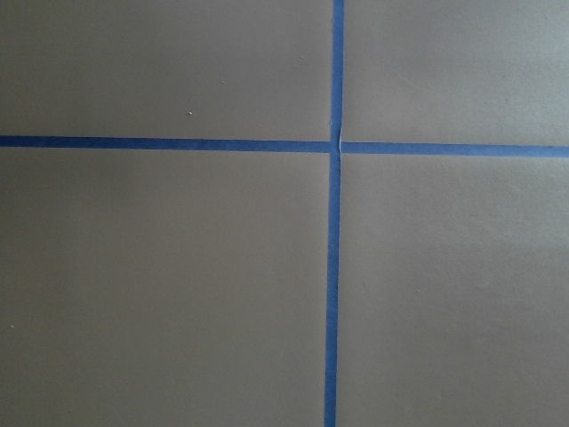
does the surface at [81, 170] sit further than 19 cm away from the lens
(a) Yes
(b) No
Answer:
a
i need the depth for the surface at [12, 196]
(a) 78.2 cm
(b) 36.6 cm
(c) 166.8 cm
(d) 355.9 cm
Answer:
b
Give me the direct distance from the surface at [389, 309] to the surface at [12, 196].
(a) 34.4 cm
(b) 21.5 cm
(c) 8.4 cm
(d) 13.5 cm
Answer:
a
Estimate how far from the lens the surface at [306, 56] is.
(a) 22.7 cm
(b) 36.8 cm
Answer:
b
